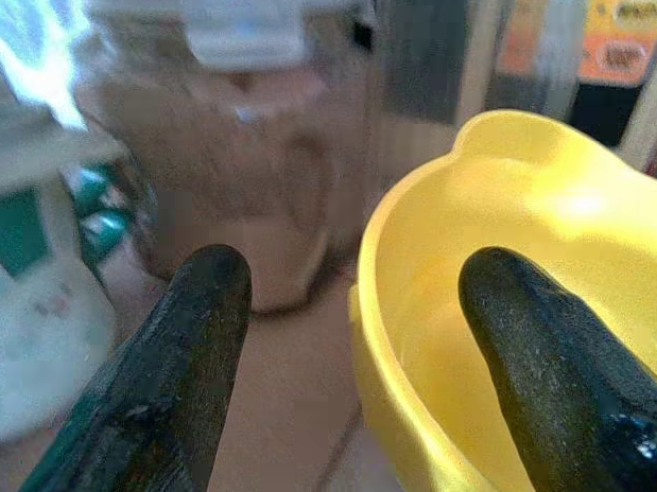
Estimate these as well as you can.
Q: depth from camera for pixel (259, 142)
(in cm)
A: approx. 15.4 centimeters
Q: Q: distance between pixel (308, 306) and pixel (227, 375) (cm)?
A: approx. 13.4 centimeters
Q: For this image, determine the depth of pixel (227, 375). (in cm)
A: approx. 8.2 centimeters
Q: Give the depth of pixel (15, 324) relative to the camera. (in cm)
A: approx. 13.3 centimeters
